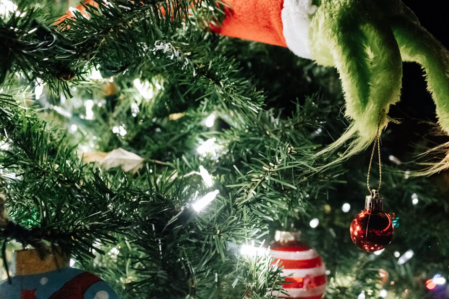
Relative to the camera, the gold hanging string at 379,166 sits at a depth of 0.498 m.
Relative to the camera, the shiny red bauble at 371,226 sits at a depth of 0.509 m.
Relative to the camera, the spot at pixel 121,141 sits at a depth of 0.655 m.
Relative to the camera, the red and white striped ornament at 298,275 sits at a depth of 0.582 m.
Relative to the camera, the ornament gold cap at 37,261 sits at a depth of 0.430 m.
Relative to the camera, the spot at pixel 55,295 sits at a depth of 0.432 m.
